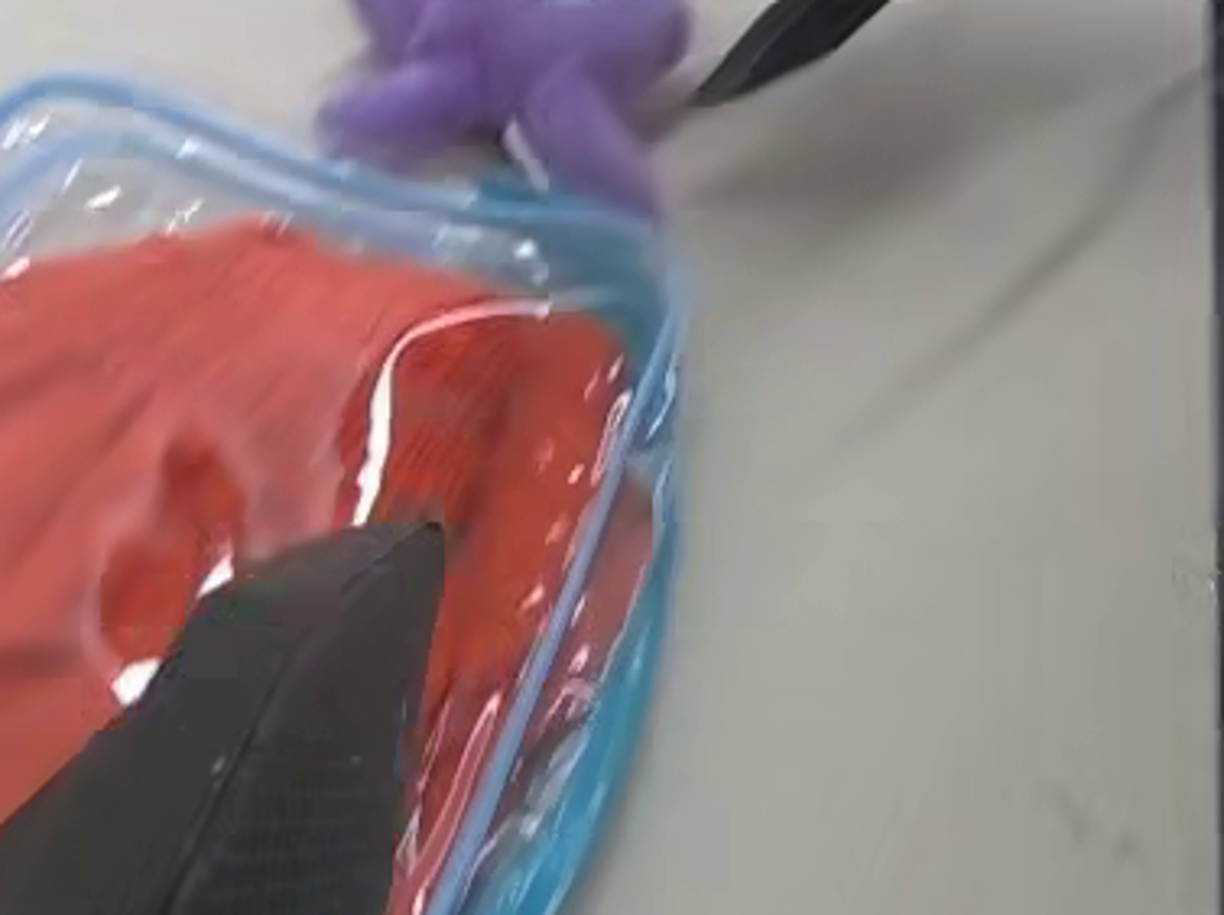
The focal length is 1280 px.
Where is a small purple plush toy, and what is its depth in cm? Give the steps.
Position in the image: (514, 30)
Edge pixels: (360, 20), (660, 79)
Size in pixels = sqrt((660 - 360)^2 + (79 - 20)^2) = 306 px
Physical size ≈ 9.2 cm
Distance from the camera = focal length * physical size / size in pixels = 1280 * 9.2 / 306 = 38.5 cm
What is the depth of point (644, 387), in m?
0.303
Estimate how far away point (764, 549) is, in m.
0.286
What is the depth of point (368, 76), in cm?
36.3
